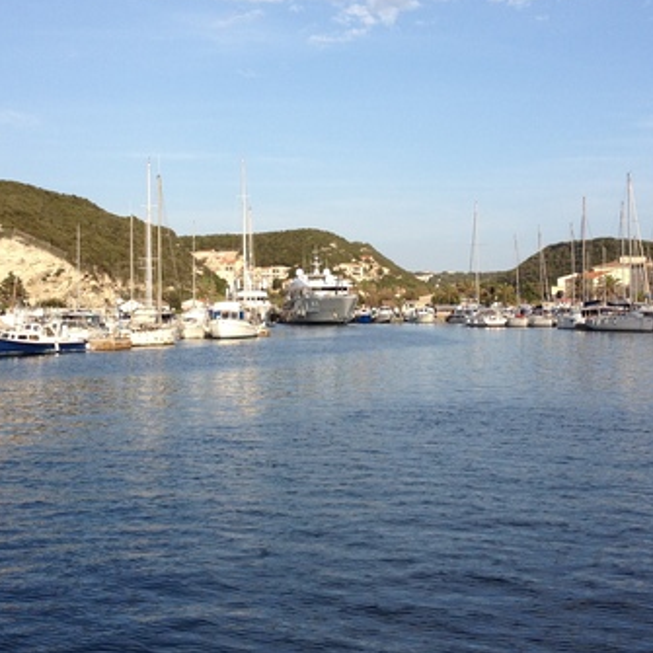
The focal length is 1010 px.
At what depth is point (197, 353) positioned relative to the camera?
50016 mm

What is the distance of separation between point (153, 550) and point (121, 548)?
0.36m

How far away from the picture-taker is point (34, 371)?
122 feet

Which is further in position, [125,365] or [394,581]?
[125,365]

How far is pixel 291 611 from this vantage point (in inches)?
340

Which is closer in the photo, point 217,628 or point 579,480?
point 217,628

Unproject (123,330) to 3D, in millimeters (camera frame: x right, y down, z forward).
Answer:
(-11443, 205, 57031)

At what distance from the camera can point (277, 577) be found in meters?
9.69

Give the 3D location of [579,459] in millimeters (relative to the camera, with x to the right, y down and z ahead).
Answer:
(4110, 2138, 16630)

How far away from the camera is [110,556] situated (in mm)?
10621

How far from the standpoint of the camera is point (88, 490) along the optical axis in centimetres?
1432

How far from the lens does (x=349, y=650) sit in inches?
303

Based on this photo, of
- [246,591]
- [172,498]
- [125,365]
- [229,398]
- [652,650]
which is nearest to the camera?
[652,650]

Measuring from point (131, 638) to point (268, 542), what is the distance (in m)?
3.12

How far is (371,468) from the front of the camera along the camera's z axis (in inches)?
628

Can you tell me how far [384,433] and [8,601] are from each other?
11.9 metres

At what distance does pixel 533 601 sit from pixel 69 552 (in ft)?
15.9

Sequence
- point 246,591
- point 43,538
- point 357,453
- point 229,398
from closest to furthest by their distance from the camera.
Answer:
point 246,591
point 43,538
point 357,453
point 229,398

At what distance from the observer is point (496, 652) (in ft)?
25.1

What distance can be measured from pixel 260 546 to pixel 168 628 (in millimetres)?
2684

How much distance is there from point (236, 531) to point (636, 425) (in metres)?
11.8

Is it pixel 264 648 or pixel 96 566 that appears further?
pixel 96 566

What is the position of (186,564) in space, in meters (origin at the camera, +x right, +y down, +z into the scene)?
(-1.40, 2.36, 10.24)
